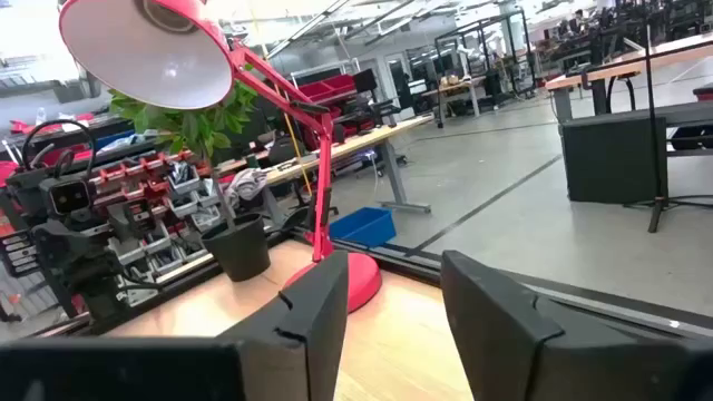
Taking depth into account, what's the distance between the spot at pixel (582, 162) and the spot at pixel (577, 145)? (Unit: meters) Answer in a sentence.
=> The distance is about 0.11 m.
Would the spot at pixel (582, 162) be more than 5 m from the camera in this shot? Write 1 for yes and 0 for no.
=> 0
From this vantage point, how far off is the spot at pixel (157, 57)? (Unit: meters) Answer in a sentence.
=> It's about 0.31 m away.
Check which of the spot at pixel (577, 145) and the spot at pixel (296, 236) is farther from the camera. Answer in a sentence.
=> That would be the spot at pixel (577, 145).
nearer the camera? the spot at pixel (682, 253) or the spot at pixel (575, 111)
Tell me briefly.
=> The spot at pixel (682, 253).
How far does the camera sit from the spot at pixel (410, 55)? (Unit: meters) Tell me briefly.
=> Roughly 5.28 m from the viewpoint.
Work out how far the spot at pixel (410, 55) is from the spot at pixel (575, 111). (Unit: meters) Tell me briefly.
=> About 3.22 m, straight-line.
